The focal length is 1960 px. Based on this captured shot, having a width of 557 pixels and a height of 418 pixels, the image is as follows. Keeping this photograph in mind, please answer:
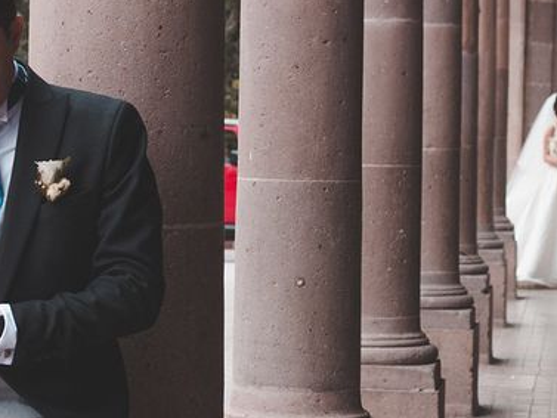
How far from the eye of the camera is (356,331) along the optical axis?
6.74 meters

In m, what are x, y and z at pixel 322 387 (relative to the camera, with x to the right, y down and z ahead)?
(0.15, 0.60, 6.55)

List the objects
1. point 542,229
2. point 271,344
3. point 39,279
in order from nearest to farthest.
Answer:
point 39,279 < point 271,344 < point 542,229

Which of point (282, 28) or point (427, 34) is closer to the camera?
point (282, 28)

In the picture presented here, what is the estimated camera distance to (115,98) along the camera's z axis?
3.74 metres

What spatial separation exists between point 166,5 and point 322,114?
264 centimetres

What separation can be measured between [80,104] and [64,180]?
184mm

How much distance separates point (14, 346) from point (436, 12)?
8618mm

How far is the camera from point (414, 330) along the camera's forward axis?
9.03 meters

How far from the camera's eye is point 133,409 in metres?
4.11

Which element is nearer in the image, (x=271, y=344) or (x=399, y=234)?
(x=271, y=344)

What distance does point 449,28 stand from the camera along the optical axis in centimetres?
1183

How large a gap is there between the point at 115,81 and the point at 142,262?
75 centimetres

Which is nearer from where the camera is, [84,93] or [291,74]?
[84,93]

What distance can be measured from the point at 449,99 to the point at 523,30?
12875mm

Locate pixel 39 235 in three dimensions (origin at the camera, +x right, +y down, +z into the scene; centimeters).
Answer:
(-42, 5, 347)

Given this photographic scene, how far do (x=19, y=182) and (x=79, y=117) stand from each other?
0.57 feet

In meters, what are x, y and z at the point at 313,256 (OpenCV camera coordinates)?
(0.12, 0.16, 6.58)

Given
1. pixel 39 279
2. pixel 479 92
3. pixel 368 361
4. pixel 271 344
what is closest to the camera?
pixel 39 279

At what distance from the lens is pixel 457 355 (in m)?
11.0

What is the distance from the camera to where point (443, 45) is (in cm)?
1175

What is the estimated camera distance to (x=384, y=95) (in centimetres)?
910

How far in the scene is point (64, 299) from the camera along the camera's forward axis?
343 cm
